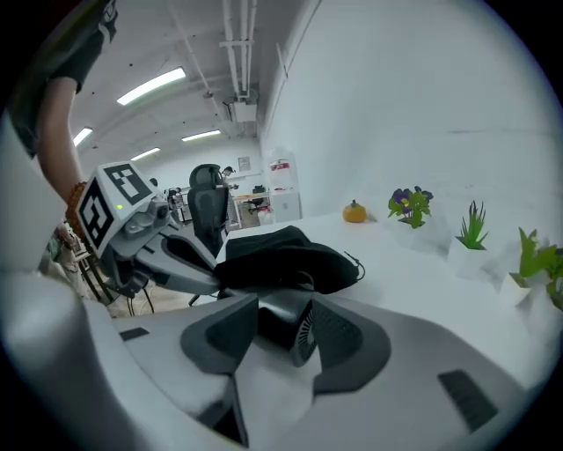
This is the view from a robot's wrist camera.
The estimated depth of the hair dryer at pixel 274,320 from the camera is 10 centimeters.
The surface at 340,126 lies at a distance from the hair dryer at pixel 274,320 of about 81 centimeters.
The surface at 354,196 appears at a camera distance of 59 centimeters.
The image puts the surface at 283,126 at a depth of 148 centimeters.
